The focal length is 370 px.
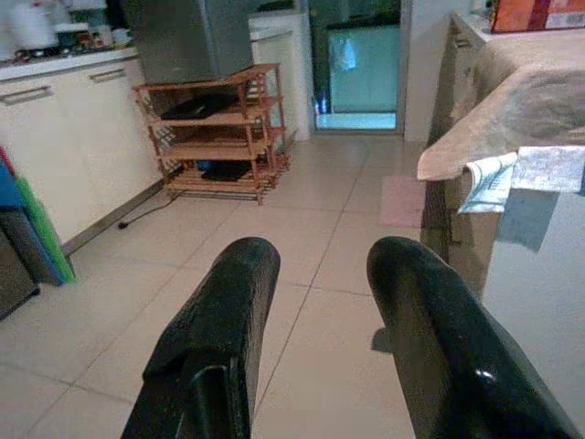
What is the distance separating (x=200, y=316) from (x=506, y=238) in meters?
0.550

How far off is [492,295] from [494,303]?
0.040 feet

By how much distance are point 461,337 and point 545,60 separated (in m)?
0.482

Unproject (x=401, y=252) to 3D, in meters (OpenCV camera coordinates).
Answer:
(0.025, 0.008, 0.089)

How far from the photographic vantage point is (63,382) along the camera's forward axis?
0.985m

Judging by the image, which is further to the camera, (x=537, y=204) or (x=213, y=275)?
(x=537, y=204)

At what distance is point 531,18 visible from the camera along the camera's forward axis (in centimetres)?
72.0

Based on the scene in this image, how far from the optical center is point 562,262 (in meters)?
0.499

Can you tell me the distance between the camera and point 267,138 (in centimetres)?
171.1

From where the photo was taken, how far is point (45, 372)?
102.0 centimetres

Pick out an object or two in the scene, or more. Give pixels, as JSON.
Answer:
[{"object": "wooden rack", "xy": [215, 127]}]

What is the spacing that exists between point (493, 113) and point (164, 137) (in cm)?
161.6

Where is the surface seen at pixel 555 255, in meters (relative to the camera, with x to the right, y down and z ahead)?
(0.345, 0.049, 0.498)

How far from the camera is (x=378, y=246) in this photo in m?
0.100

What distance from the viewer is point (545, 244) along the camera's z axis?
49.8 cm

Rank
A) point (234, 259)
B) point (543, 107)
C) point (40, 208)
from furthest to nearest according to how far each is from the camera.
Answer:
point (40, 208) > point (543, 107) > point (234, 259)

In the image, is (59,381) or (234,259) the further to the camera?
(59,381)

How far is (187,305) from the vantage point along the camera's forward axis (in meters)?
0.070
